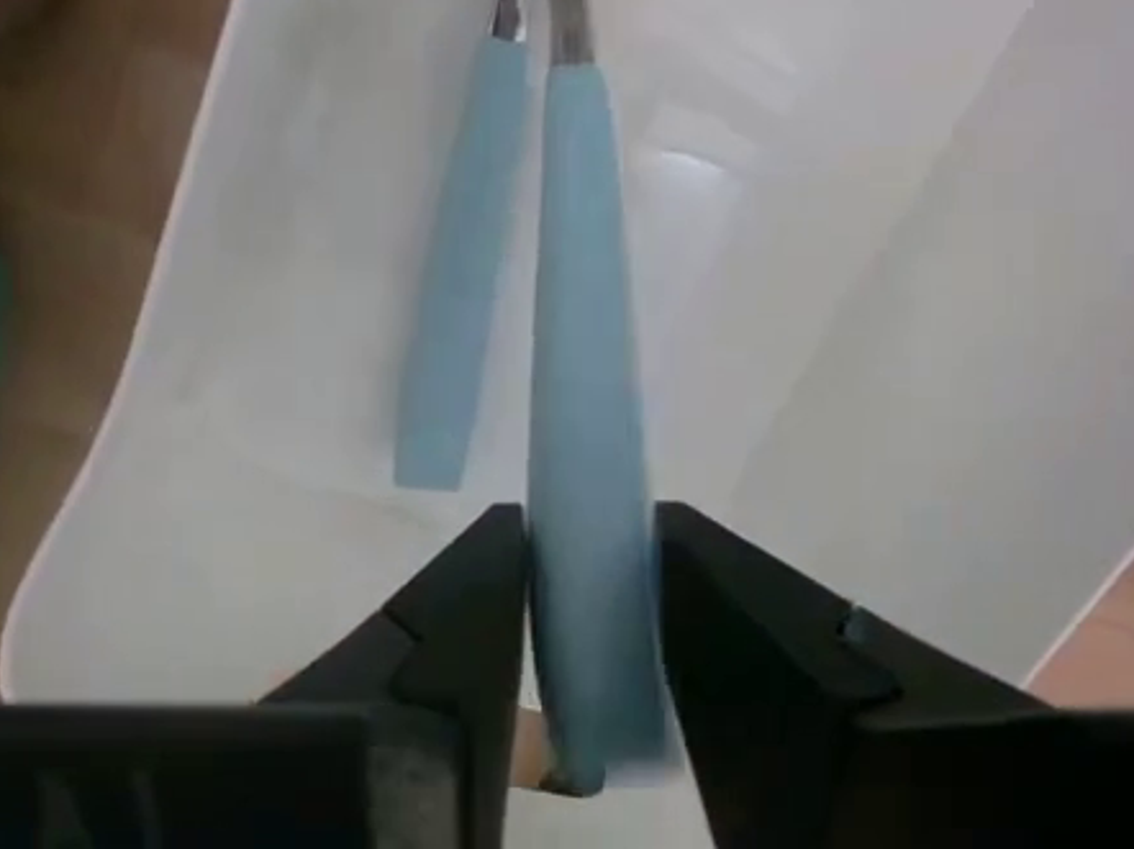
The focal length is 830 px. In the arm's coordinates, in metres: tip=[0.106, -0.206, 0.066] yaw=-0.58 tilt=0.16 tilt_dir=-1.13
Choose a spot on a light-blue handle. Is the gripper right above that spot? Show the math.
Light-blue handle: pixel (440, 388)
Where the gripper would land: (508, 336)
Offset right in the picture ≈ -0.015 m
Offset up in the picture ≈ -0.010 m
Picture right, in the arm's axes = (cos(yaw), sin(yaw)) = (cos(-0.58), sin(-0.58)) = (0.836, -0.548)
Picture up, in the arm's axes = (-sin(yaw), cos(yaw)) = (0.548, 0.836)
Move = offset right × picture right + offset up × picture up = -0.015 × (0.836, -0.548) + (-0.010) × (0.548, 0.836) = (-0.018, 0.000) m
New position = tip + move = (0.106, -0.206) + (-0.018, 0.000) = (0.088, -0.206) m
Distance to move = √((-0.018)² + 0.000²) = 0.018 m
Lined up (within 0.02 m)? 0.018 < 0.02, so yes
